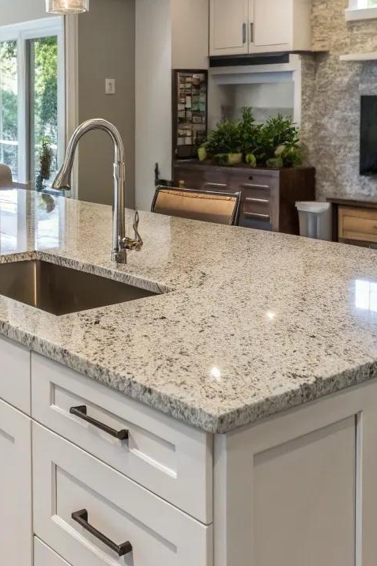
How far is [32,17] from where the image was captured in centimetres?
674

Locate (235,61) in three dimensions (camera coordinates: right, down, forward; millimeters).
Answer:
(404, -1921, 6404)

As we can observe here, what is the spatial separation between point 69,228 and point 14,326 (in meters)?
1.26

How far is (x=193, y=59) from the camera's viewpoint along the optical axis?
644cm

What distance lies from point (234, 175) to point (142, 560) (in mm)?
5100

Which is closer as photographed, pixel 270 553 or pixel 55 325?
pixel 270 553

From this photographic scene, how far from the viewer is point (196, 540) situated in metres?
1.16

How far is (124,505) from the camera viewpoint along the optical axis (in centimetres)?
131

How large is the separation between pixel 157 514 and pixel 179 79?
5562mm

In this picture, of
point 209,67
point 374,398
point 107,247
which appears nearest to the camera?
point 374,398

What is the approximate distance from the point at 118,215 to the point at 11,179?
3892 millimetres

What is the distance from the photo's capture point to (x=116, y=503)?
4.37 ft

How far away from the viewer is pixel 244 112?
21.4 feet

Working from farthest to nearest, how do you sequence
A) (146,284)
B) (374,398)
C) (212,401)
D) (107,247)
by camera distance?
(107,247) > (146,284) > (374,398) > (212,401)

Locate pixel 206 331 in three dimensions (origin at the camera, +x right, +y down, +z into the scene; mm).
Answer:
(34, 94, 1510)

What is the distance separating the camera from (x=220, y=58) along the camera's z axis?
21.2 feet

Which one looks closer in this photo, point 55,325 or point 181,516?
point 181,516

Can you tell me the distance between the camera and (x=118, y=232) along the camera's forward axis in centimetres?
214

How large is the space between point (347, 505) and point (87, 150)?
210 inches

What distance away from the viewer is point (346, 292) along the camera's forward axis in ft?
6.01

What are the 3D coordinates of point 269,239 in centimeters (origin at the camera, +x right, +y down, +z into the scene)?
(27, -15, 258)

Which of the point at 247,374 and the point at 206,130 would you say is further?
the point at 206,130

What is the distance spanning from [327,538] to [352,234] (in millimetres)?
4841
